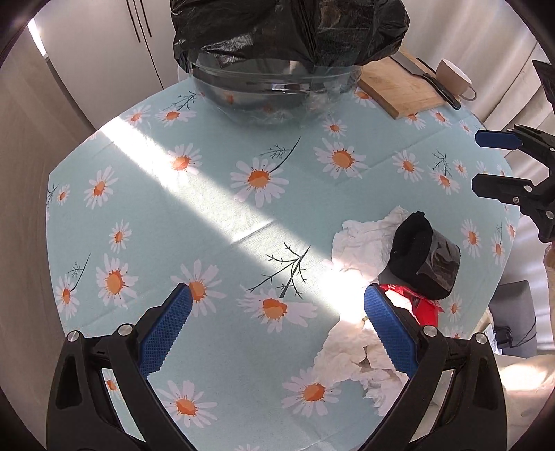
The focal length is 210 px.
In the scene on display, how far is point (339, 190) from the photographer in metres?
0.228

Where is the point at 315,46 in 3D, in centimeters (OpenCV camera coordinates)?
(3.1, -14.5, 12.6)

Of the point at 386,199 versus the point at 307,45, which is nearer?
the point at 307,45

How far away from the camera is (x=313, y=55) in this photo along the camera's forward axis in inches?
5.31

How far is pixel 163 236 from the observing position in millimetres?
202

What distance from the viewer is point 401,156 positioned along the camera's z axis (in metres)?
0.253

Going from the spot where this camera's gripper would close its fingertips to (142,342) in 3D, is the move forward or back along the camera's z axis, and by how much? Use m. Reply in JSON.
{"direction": "back", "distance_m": 0.071}

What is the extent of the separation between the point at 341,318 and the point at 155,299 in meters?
0.178

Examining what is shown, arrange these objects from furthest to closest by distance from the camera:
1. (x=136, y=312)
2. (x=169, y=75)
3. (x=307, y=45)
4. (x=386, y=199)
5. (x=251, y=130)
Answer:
(x=169, y=75), (x=251, y=130), (x=386, y=199), (x=136, y=312), (x=307, y=45)

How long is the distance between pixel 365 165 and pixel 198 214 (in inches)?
7.98

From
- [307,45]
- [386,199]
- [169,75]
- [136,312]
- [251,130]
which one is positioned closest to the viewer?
[307,45]

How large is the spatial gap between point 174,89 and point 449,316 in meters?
0.533

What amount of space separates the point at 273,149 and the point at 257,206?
0.076 m

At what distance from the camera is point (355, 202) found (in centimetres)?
22.5

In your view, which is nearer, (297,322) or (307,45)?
(307,45)

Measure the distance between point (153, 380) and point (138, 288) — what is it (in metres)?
0.103

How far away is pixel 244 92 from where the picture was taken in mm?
185

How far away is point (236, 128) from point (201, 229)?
0.444 feet

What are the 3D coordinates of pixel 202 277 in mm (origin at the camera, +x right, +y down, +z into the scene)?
(-71, 50, 191)

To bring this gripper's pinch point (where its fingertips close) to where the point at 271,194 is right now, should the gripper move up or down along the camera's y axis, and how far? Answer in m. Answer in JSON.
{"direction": "up", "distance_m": 0.067}

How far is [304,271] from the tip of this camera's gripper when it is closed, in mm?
74

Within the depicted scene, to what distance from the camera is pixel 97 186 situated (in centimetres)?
21.7

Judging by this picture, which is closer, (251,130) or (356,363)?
(356,363)

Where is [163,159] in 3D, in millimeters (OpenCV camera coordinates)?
(-142, -82, 232)

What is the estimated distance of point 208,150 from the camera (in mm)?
237

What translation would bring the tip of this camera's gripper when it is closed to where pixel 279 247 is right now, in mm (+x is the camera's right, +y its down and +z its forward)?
(3, -14, 74)

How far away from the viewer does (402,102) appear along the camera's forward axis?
0.276m
